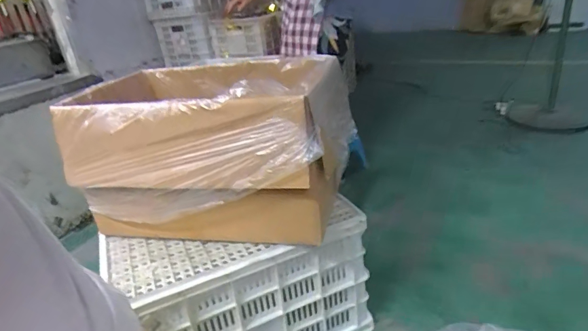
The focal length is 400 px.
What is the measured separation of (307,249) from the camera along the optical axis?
1.02 metres

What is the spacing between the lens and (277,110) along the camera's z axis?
80.6 centimetres

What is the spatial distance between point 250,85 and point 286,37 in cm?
111.7

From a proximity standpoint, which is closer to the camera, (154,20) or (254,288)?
(254,288)

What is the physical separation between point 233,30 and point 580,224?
166.3cm

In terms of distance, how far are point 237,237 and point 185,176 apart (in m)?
0.21

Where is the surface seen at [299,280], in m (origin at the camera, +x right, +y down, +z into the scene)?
(0.013, 0.301, 1.052)

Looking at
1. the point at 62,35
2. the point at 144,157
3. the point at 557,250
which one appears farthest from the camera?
the point at 62,35

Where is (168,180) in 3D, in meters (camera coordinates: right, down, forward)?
(-0.289, 0.035, 0.922)

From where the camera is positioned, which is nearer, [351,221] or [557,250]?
[351,221]

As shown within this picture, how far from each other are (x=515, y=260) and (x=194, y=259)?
1263mm

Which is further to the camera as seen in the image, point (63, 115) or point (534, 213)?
point (534, 213)

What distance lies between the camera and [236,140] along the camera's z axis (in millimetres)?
842

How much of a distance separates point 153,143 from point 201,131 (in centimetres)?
13.2

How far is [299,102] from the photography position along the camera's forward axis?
0.79 meters

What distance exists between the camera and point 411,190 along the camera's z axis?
5.755ft

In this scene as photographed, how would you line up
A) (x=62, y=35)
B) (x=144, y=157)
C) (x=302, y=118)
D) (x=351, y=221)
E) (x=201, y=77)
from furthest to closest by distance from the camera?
1. (x=62, y=35)
2. (x=201, y=77)
3. (x=351, y=221)
4. (x=144, y=157)
5. (x=302, y=118)

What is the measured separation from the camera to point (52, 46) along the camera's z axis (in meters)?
2.11

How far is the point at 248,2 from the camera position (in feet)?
6.61

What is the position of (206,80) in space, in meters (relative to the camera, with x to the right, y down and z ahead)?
(-0.267, -0.259, 1.221)

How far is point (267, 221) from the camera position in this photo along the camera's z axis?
0.96m

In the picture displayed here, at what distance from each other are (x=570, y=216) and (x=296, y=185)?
4.384 feet

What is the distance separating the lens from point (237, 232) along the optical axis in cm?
99.5
